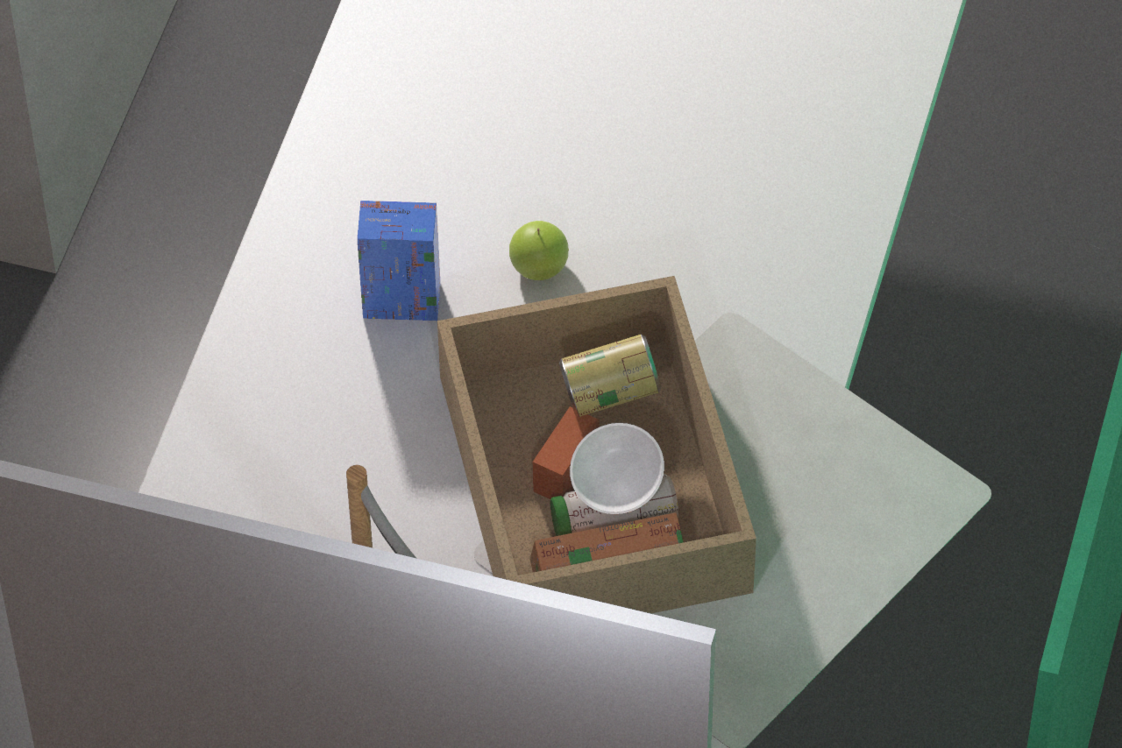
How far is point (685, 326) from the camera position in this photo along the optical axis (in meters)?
5.302

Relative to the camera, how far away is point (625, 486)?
5220 millimetres

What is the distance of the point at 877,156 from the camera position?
18.406ft

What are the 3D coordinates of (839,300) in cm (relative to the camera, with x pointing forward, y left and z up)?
(547.4, -35.2, 9.3)

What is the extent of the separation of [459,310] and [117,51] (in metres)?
1.243

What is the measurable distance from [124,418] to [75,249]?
324mm

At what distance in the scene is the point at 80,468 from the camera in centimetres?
625.6

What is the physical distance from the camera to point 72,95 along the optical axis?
6.337 m

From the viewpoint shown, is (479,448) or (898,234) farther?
(898,234)

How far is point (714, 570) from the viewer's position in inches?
203.00

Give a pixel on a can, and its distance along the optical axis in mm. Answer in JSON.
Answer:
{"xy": [610, 375], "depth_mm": 5234}

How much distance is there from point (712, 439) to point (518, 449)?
0.874 feet

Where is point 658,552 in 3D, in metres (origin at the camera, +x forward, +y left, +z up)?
(5.109, -0.115, -0.211)

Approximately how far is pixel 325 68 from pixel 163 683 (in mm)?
1086

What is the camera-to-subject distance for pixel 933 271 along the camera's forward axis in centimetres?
645.2

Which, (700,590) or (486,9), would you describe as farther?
(486,9)

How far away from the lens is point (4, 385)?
20.810 ft

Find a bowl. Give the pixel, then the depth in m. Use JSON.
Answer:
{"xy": [617, 469], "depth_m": 5.229}
